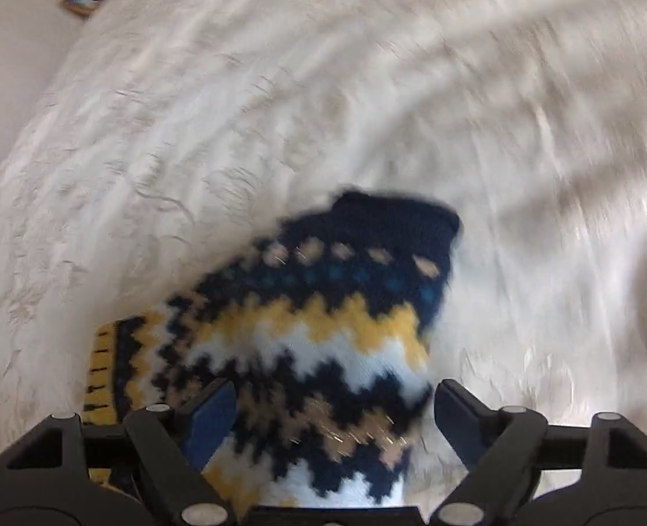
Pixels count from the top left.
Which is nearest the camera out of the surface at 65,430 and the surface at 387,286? It looks like the surface at 65,430 is nearer.
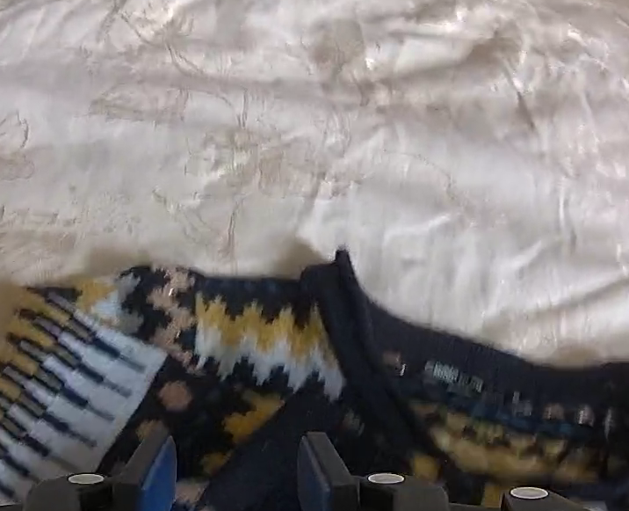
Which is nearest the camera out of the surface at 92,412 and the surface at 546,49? It looks like the surface at 92,412 is nearer.
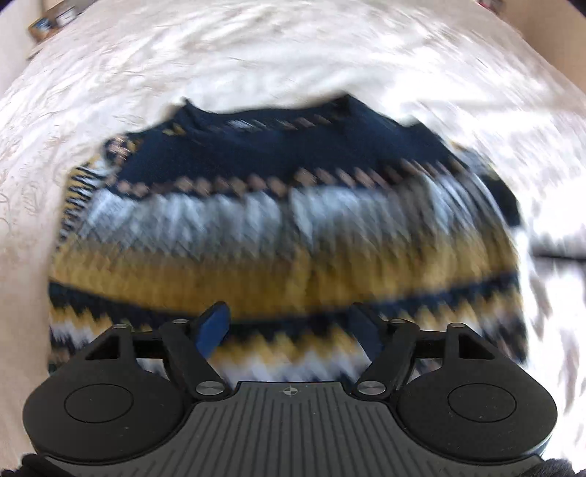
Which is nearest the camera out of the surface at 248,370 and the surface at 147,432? It looks like the surface at 147,432 is nearer.
